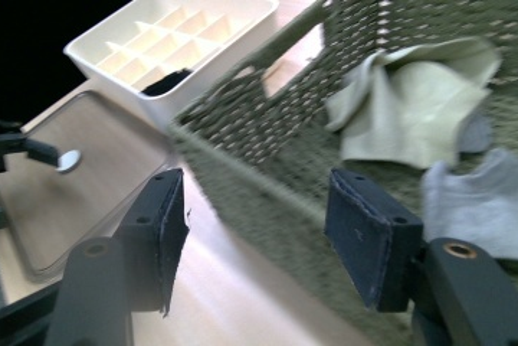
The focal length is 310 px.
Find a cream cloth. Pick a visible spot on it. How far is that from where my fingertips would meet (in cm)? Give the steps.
Where the fingertips would meet: pixel (252, 195), depth ≈ 11.2 cm
Cream cloth: pixel (403, 108), depth ≈ 25.7 cm
Ahead = object depth − fingertip depth = 25.7 − 11.2 = 14.5 cm
Right of the fingertips ≈ 13.7 cm
Down from the fingertips ≈ -6.1 cm
Straight-line distance = √(ahead² + right² + down²) = √(14.5² + 13.7² + (-6.1)²) = 20.9 cm
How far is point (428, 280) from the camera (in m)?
0.065
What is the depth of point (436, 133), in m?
0.239
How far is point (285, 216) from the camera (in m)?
0.159
